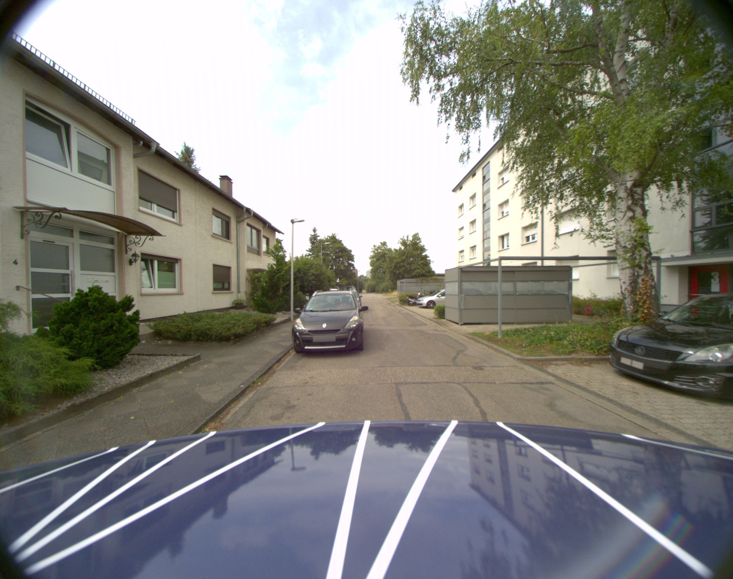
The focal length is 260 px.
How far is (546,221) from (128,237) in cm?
2080

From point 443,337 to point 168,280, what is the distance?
10570mm

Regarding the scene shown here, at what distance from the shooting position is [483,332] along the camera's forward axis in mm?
9042

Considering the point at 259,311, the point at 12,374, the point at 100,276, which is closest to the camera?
the point at 12,374

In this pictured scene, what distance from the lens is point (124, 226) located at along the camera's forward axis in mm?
6387

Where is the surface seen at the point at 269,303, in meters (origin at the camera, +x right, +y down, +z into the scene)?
(-4.69, 0.52, 12.20)

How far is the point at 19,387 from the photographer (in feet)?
8.70

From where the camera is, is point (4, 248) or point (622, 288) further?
point (622, 288)

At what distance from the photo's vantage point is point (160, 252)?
9.32m

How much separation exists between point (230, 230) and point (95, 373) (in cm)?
1215

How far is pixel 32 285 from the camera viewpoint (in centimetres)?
527

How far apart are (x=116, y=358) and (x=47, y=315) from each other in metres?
1.03

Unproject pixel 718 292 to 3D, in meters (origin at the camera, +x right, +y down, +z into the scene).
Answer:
(12.19, 0.00, 8.94)

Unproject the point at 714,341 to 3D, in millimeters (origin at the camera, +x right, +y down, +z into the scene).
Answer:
(5066, 714, 3765)

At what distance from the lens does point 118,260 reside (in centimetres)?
700

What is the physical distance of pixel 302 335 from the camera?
5.58m

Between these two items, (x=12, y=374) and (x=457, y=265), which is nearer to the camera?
(x=12, y=374)

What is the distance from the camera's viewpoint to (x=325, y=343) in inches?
216

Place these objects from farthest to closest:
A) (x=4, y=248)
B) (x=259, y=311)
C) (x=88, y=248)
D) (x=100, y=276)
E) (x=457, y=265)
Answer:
1. (x=457, y=265)
2. (x=259, y=311)
3. (x=100, y=276)
4. (x=88, y=248)
5. (x=4, y=248)

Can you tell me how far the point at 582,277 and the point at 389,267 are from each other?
17910mm

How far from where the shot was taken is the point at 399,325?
37.1 ft

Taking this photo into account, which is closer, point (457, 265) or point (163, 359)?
point (163, 359)

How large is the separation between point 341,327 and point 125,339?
3.64m
